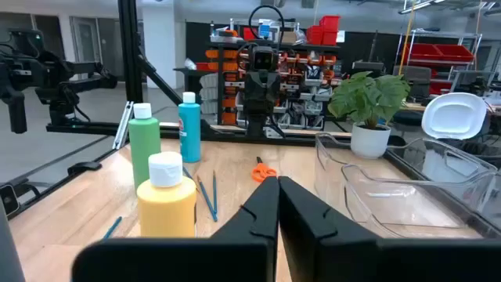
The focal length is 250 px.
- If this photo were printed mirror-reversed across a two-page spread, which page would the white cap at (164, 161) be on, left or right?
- Right
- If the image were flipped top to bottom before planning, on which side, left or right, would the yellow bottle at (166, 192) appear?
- Left
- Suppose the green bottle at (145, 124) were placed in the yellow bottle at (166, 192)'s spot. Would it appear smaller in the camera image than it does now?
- No
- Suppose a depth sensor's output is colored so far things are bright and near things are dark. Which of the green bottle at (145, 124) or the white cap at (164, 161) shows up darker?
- The white cap
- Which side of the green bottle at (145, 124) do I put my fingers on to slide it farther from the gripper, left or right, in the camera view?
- Right
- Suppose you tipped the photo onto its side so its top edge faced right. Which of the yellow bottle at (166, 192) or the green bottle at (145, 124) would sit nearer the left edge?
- The yellow bottle
